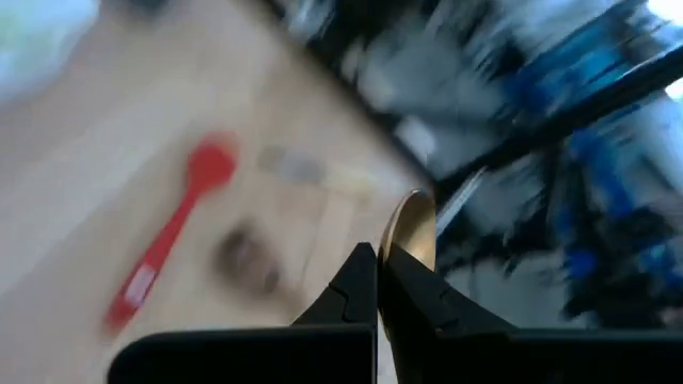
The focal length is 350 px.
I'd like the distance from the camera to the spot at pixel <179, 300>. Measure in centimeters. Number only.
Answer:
27.2
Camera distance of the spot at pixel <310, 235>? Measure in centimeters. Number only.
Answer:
41.1
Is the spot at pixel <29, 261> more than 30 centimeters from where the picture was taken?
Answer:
Nope.
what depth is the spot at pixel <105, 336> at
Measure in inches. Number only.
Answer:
8.9
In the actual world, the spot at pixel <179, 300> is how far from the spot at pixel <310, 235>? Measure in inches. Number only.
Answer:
6.7
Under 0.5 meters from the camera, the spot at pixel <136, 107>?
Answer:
Yep.
